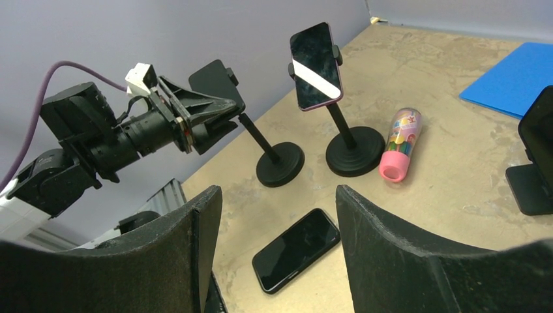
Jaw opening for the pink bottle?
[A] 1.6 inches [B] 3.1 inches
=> [A] 1.6 inches
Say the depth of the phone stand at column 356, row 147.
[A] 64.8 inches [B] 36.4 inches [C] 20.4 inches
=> [C] 20.4 inches
